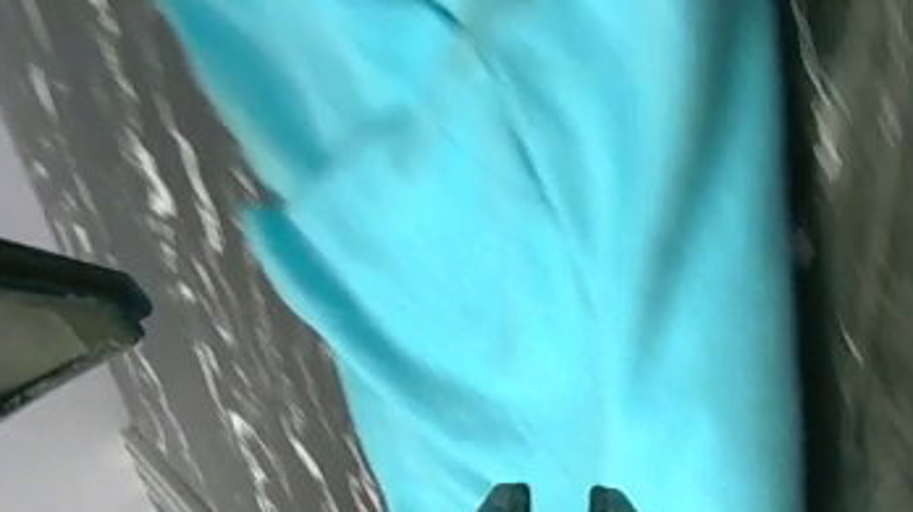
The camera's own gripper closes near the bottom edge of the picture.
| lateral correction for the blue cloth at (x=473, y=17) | left |
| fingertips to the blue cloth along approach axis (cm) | 11.0 |
